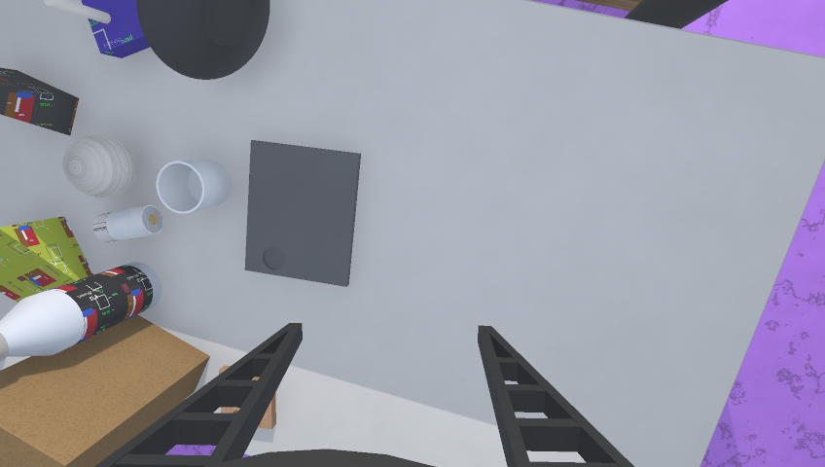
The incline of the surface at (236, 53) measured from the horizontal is 48 deg.
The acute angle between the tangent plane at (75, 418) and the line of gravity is 0 deg.
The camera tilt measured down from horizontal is 76 deg.
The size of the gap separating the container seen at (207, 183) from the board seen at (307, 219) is 0.023 m.
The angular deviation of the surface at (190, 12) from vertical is 42 deg.
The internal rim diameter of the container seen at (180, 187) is 0.047 m.
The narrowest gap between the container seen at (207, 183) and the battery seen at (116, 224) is 0.044 m.
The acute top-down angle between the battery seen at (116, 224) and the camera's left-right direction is 11 deg.
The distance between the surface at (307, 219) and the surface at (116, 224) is 0.208 m.
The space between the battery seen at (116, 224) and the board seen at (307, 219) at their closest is 0.101 m.
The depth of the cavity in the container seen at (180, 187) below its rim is 0.047 m.
